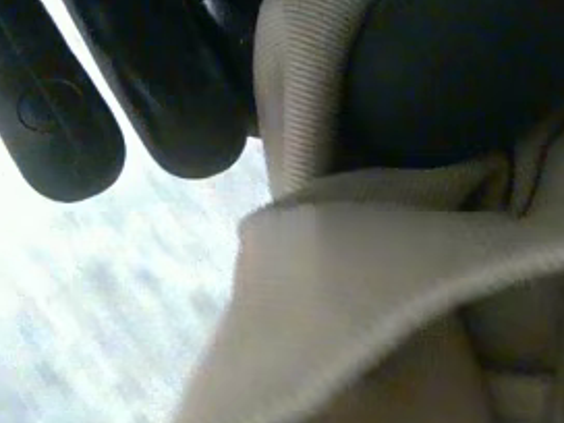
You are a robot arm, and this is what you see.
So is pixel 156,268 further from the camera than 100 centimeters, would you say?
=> no
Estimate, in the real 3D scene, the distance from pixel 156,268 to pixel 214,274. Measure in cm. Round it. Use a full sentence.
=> The distance from pixel 156,268 to pixel 214,274 is 5 centimeters.
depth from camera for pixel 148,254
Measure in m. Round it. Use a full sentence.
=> Looking through the camera, pixel 148,254 is about 0.66 meters away.
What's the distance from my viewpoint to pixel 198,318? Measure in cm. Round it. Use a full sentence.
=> Pixel 198,318 is at a depth of 65 centimeters.
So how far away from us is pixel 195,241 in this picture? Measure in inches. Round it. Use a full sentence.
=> Along the camera's viewing axis, pixel 195,241 is 26 inches out.
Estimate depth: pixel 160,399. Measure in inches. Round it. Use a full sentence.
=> Pixel 160,399 is at a depth of 24 inches.
